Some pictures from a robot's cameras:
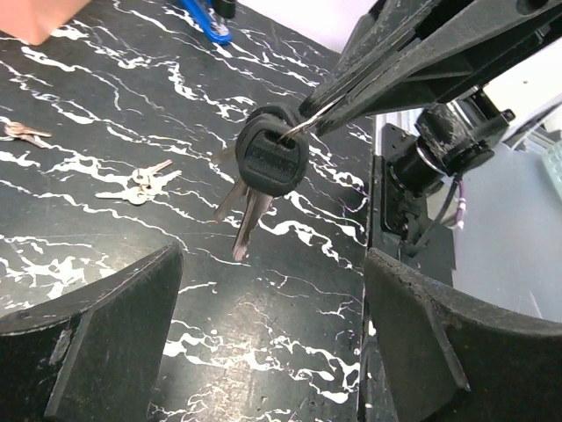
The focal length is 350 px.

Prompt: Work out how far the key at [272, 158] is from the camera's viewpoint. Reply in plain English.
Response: It's roughly 127 millimetres from the lens.

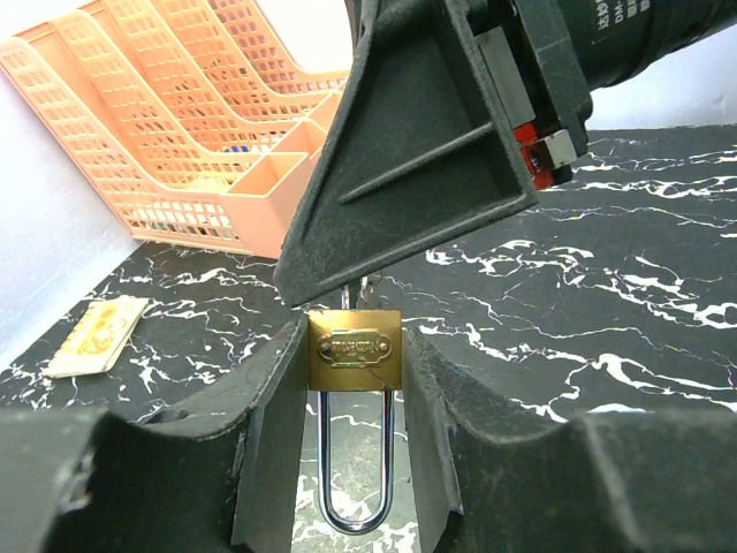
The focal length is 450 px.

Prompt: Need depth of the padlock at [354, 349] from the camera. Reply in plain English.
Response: I'd estimate 140 millimetres.

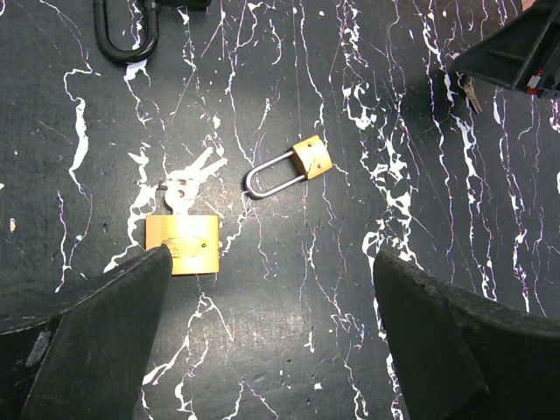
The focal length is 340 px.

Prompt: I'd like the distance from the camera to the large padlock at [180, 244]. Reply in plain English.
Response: It's roughly 224 millimetres from the lens.

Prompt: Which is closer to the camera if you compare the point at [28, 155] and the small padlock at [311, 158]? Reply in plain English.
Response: The point at [28, 155] is closer.

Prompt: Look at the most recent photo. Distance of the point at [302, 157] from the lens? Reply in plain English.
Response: I'd estimate 267 millimetres.

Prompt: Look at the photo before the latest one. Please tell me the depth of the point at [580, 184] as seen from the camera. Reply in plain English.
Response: The depth is 464 millimetres.

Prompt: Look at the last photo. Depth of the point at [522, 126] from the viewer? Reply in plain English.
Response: I'd say 389 millimetres.

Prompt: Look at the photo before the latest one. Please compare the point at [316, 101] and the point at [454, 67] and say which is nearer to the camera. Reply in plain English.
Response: The point at [454, 67], I think.

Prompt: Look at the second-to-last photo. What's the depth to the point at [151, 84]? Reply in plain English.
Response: Its depth is about 647 millimetres.

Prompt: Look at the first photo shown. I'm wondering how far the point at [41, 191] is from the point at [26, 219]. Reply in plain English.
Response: Around 29 millimetres.

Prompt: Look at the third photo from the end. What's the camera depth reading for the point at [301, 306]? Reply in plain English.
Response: Roughly 336 millimetres.

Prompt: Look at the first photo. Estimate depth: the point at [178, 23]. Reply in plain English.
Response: 473 millimetres or so.

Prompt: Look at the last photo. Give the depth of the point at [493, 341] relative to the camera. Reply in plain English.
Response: Around 66 millimetres.

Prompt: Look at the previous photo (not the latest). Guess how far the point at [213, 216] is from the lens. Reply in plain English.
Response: I'd estimate 525 millimetres.

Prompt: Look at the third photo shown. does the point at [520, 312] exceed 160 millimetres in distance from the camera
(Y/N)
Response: N

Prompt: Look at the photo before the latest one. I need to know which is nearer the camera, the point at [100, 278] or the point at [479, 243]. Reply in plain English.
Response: The point at [479, 243], by the look of it.

